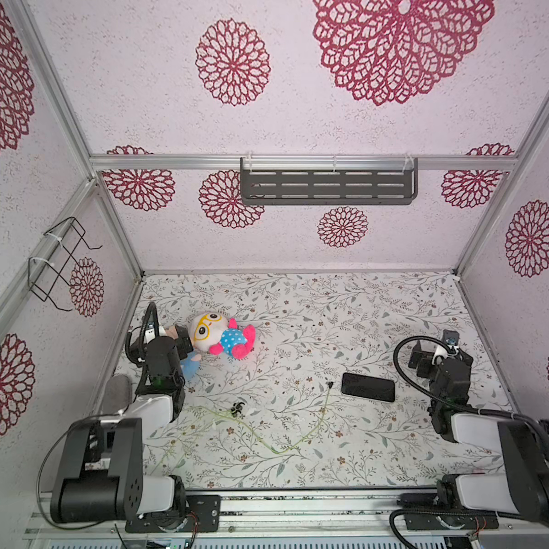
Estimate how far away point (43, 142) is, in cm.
78.8
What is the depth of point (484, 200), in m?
1.067
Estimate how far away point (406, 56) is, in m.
0.773
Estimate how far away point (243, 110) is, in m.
0.858
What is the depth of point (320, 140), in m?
0.920
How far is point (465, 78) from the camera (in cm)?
80.7
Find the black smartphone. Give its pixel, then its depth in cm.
(351, 382), 97.9 cm
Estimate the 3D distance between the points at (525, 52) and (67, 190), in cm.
114.6
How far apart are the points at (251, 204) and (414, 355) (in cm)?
65.9
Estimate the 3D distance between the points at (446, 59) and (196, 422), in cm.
106.3
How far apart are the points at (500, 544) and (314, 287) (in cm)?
82.2
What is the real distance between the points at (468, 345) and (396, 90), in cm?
74.0
